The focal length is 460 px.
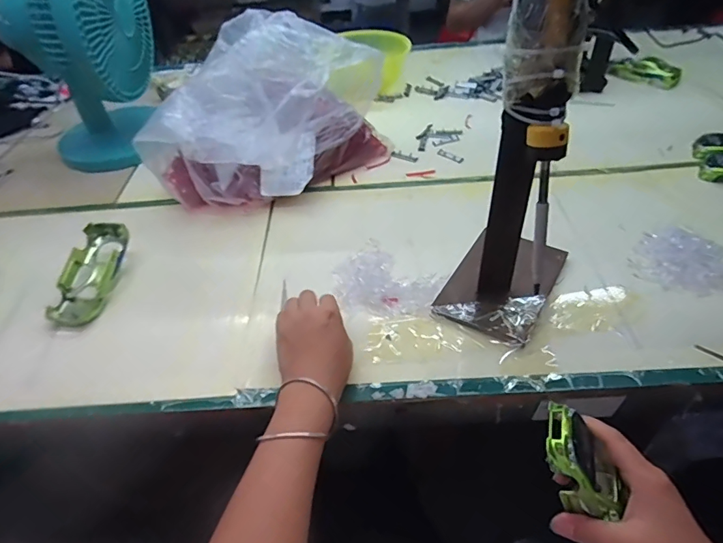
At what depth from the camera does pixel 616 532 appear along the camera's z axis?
306 mm

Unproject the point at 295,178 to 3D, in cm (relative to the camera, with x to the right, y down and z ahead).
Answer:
(-8.8, -12.5, 61.2)

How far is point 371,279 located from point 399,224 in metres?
0.100

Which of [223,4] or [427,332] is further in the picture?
[223,4]

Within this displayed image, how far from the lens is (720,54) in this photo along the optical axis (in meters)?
0.873

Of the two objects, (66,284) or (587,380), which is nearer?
(587,380)

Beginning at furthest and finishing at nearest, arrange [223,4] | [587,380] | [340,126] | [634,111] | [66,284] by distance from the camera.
[223,4] > [634,111] > [340,126] > [66,284] > [587,380]

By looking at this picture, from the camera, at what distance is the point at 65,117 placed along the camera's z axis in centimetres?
85.5

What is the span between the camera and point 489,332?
0.454m

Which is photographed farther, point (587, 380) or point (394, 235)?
point (394, 235)

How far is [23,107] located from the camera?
2.878 feet

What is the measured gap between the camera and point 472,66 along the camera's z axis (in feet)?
2.928

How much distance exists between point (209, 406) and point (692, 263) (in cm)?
52.2

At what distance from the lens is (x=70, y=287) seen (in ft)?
1.723

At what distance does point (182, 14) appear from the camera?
211.3cm

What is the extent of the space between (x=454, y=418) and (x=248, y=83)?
1.367 feet

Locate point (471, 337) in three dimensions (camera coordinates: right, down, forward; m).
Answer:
(0.110, 0.065, 0.454)

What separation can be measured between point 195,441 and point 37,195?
0.462 metres

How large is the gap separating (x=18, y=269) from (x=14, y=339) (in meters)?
0.107

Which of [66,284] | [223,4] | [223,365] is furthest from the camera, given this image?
[223,4]

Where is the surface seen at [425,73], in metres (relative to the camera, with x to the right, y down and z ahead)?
(0.124, -0.382, 0.881)

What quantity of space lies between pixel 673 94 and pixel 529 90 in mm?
757

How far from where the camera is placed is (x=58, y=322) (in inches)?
19.66
